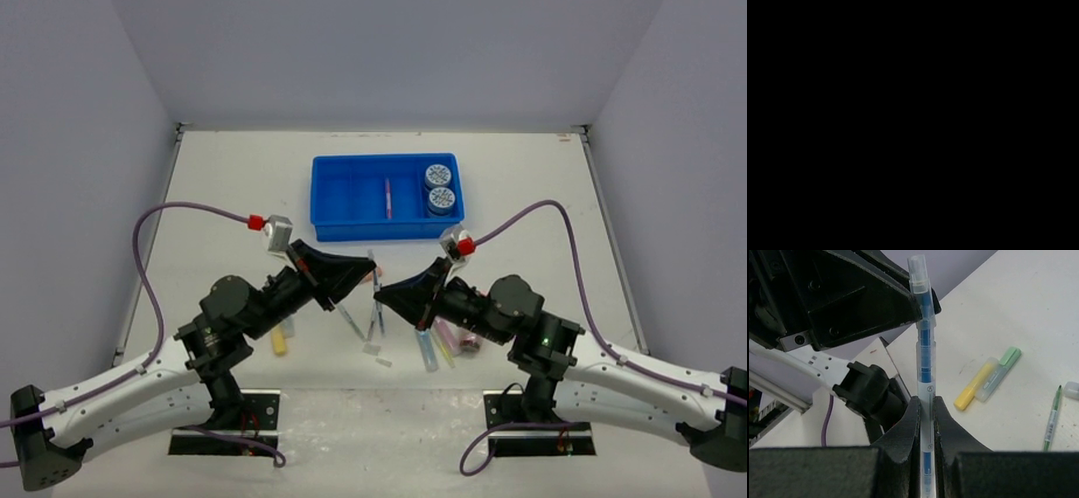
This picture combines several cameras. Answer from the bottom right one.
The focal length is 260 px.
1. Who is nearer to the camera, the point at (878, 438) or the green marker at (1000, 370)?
the green marker at (1000, 370)
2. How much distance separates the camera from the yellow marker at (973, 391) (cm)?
around 46.5 cm
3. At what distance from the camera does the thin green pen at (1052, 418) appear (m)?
around 0.362 m
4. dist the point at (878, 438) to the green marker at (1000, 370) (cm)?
around 28.2 cm
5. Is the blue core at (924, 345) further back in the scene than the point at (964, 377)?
no
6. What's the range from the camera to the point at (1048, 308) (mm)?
around 483 mm
